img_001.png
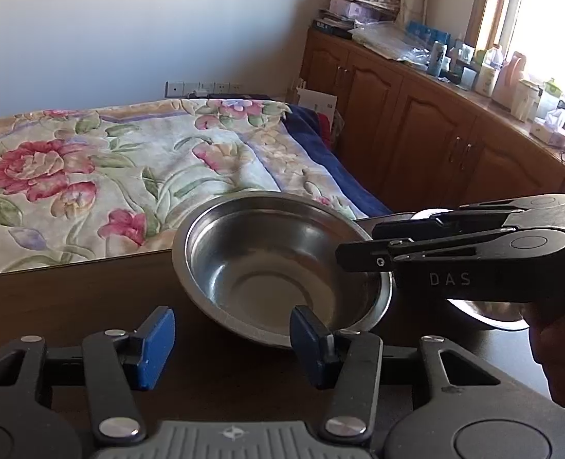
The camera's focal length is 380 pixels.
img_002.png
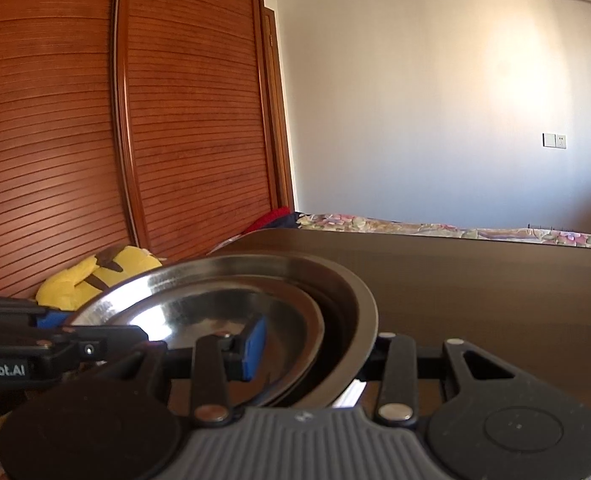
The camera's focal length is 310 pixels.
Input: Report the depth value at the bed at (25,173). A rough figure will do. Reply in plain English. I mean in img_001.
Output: Roughly 72 cm.
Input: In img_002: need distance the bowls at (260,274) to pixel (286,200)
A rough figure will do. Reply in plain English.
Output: 134 cm
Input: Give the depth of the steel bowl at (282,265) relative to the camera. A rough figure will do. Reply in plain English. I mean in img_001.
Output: I'd say 24 cm.
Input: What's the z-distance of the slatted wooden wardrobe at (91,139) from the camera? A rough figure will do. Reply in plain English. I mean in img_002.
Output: Around 72 cm.
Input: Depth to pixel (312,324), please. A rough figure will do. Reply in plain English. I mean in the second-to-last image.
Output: It's 12 cm away.
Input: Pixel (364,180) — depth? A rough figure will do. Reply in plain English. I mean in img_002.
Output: I'd estimate 217 cm.
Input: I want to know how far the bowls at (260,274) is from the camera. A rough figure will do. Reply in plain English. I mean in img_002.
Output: Approximately 18 cm.
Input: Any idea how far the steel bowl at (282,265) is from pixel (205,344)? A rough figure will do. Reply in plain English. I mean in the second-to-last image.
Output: Roughly 7 cm in a straight line.
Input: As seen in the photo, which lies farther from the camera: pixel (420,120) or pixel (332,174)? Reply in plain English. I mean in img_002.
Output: Pixel (332,174).
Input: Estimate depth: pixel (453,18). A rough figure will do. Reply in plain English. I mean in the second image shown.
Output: Close to 146 cm.
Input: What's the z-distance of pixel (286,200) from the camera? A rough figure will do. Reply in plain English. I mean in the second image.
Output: Its depth is about 151 cm.
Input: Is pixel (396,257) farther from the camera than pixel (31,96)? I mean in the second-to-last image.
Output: Nope.
